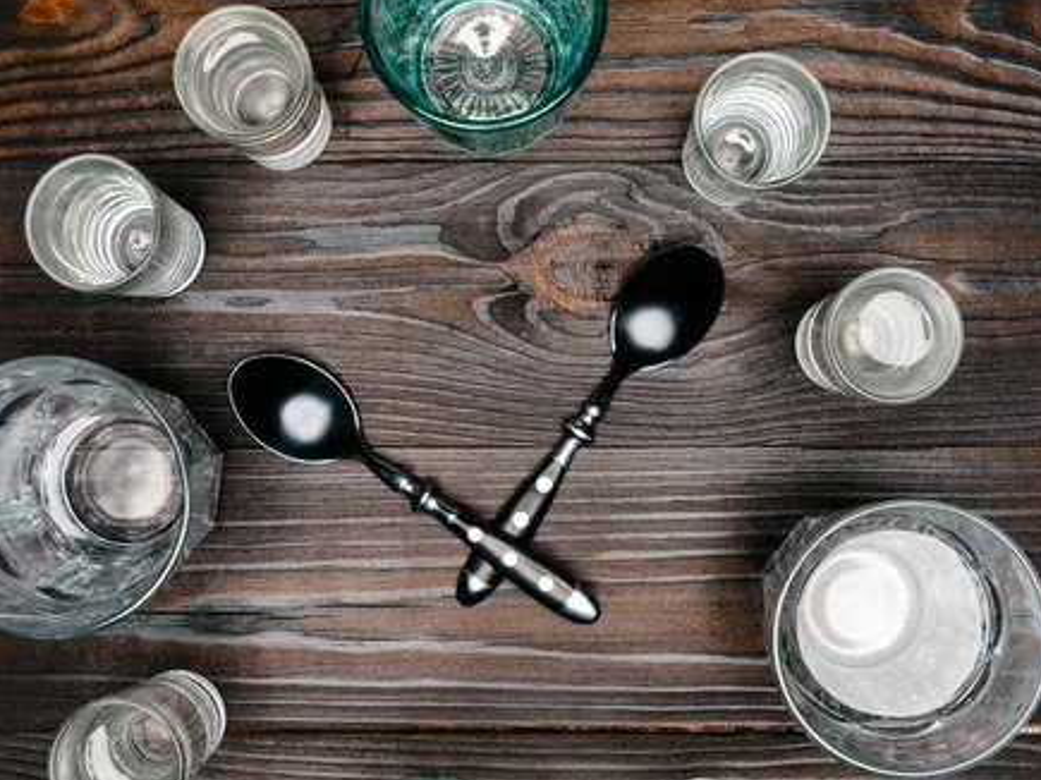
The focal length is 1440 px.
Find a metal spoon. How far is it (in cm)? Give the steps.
Position in the image: (333, 431)
Opposite edges: (238, 369), (597, 618)
Span in pixels = sqrt((597 - 238)^2 + (618 - 369)^2) = 437 px
Actual span ≈ 15.7 cm
Depth = focal length * actual span / span in pixels = 1440 * 15.7 / 437 = 51.7 cm
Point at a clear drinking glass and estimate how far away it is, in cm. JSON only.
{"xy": [58, 494], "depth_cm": 51.2}
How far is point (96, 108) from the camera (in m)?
0.527
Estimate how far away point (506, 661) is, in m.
0.527
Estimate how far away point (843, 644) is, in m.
0.510
